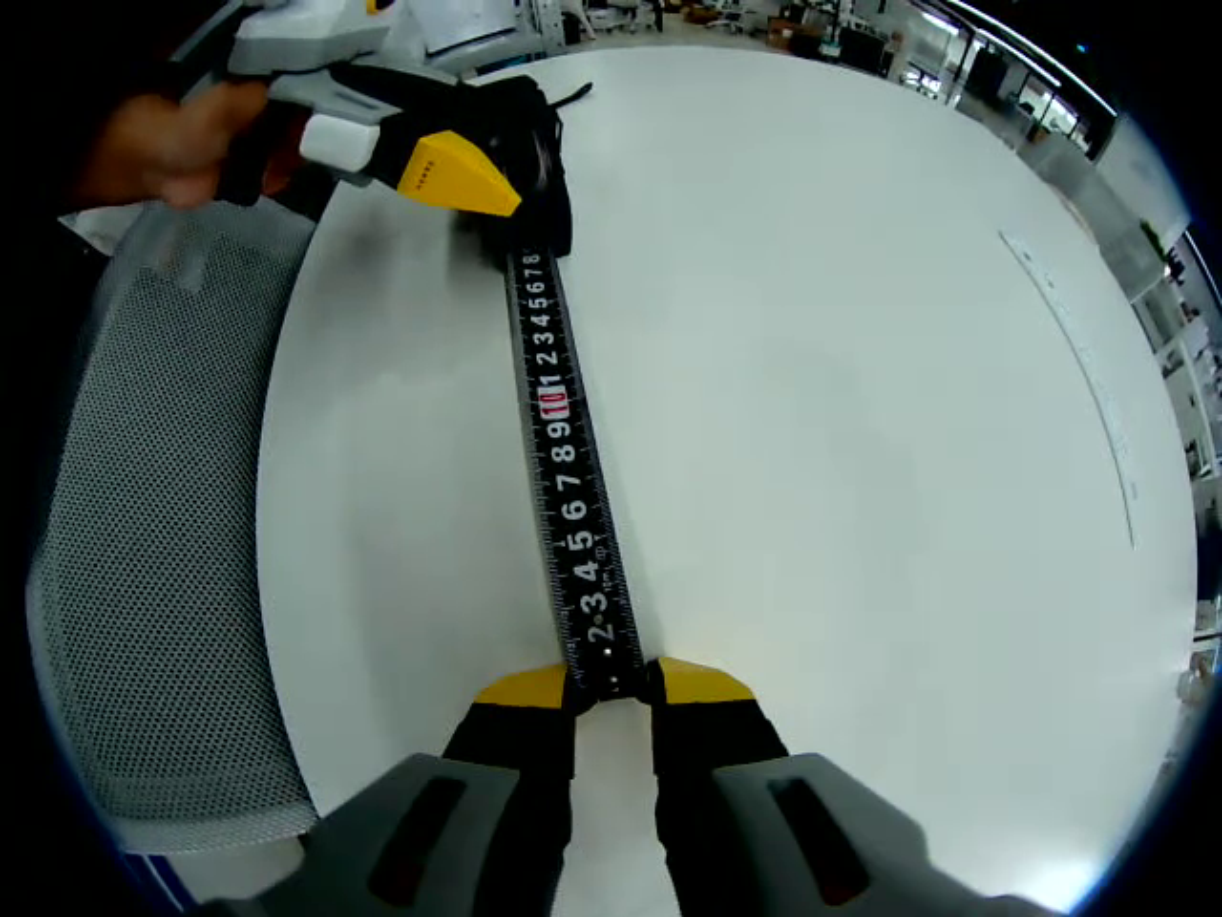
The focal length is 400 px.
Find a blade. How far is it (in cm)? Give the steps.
Position in the image: (571, 497)
Edge pixels: (532, 482), (600, 471)
Span in pixels = √((600 − 532)² + (482 − 471)²) = 69 px
True span ≈ 2.2 cm
Depth = focal length × true span / span in pixels = 400 × 2.2 / 69 = 12.8 cm
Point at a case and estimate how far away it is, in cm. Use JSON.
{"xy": [520, 144], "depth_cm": 11.7}
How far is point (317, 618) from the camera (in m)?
0.13
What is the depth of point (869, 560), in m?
0.13
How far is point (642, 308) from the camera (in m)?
0.16
